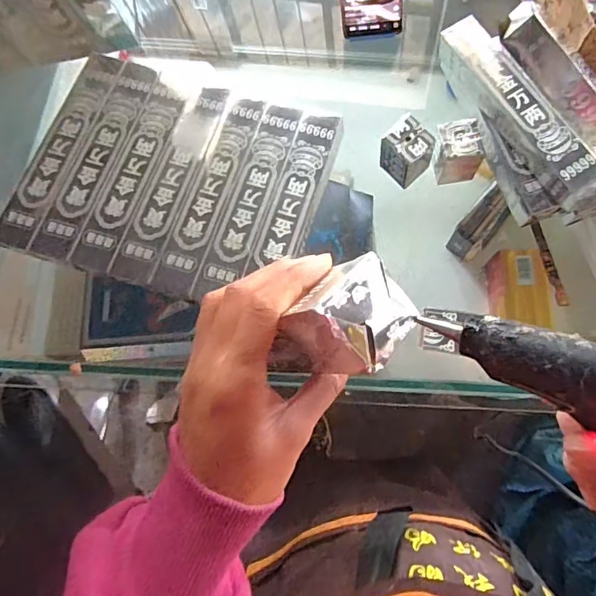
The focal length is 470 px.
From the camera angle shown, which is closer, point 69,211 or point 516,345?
point 516,345

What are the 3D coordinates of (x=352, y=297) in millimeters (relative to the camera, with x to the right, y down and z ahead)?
(27, -2, 215)

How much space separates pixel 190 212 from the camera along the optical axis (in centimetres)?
49.0

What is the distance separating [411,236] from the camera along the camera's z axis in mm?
753

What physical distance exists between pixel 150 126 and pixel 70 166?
0.09 metres

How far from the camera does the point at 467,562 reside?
377 mm

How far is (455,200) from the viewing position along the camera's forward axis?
684 millimetres

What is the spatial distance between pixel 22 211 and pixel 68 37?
209 mm

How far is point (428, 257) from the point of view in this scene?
0.74 meters

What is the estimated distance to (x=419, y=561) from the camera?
0.38 metres

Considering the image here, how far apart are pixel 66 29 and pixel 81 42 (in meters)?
0.02

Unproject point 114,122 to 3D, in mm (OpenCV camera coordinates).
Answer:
(-186, -189, 519)

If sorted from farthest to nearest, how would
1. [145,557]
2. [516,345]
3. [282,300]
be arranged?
[145,557]
[282,300]
[516,345]

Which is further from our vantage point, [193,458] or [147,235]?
[147,235]

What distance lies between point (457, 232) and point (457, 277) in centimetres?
9.0

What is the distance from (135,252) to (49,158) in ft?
0.46

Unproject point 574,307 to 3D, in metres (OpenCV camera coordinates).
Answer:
(0.418, 0.013, 0.658)

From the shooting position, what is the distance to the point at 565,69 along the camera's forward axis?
1.349 ft

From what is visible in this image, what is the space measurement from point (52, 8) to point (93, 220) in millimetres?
232

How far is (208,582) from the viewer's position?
262 mm

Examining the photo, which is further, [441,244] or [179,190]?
[441,244]

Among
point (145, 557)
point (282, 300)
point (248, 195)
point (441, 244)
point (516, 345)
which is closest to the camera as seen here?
point (516, 345)

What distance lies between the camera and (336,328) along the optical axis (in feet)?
0.69
